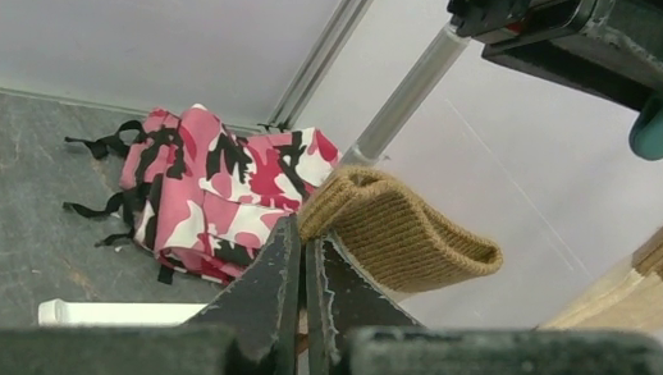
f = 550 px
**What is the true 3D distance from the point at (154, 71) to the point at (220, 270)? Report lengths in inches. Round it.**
Best guess: 14 inches.

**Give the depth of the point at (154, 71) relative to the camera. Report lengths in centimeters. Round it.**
That's 80 centimeters.

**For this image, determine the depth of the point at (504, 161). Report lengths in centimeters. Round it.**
Its depth is about 64 centimeters.

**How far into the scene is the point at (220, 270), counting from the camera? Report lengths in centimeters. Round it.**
It's 60 centimeters away.

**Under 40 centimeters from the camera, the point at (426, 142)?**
No.

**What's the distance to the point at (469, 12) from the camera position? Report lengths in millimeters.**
205 millimeters from the camera.

